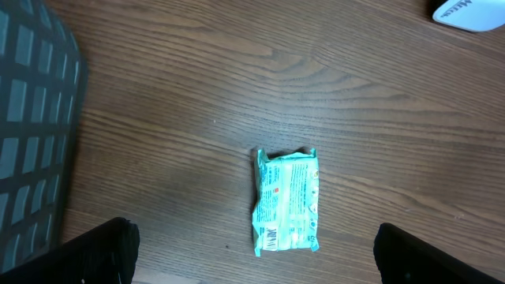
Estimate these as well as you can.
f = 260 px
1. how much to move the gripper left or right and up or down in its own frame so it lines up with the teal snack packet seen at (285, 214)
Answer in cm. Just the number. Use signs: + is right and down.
3.5, 12.5
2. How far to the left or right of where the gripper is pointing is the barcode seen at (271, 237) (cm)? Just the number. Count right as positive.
2.0
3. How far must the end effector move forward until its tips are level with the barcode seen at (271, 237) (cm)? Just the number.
14.3
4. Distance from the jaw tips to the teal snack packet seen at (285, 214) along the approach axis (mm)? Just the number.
152
